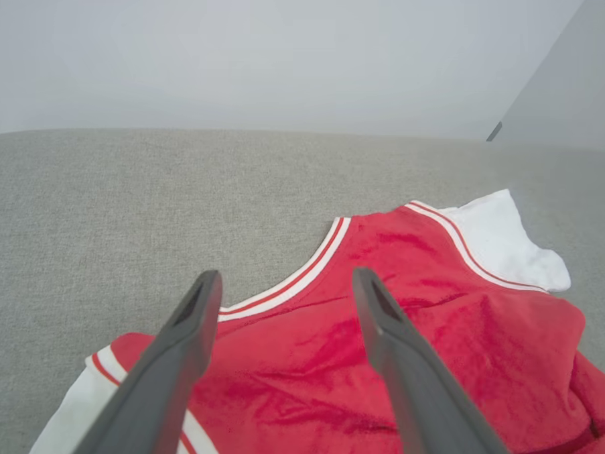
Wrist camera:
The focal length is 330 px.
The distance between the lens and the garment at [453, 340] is 235 mm.
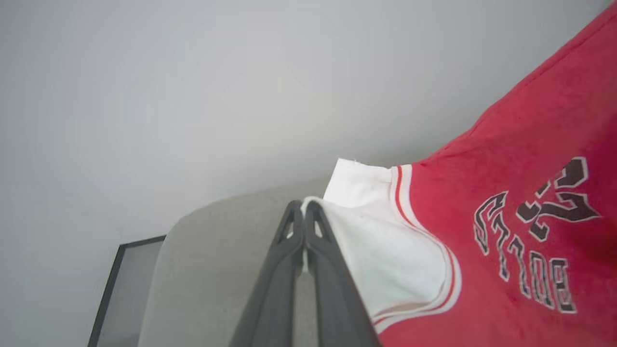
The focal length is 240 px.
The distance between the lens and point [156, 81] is 391 mm.
